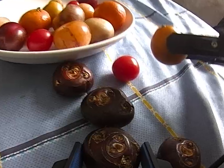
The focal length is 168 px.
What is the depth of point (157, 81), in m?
0.208
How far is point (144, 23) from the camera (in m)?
0.310
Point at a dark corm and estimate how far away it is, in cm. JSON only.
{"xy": [111, 153], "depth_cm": 11.0}
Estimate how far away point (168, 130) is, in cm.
16.3
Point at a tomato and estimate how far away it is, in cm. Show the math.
Position in the image: (125, 68)
Opposite edges: (113, 74), (138, 63)
Size in pixels = sqrt((138 - 113)^2 + (74 - 63)^2) = 27 px
True size: about 3.1 cm
Depth = focal length * true size / size in pixels = 168 * 3.1 / 27 = 19.3 cm
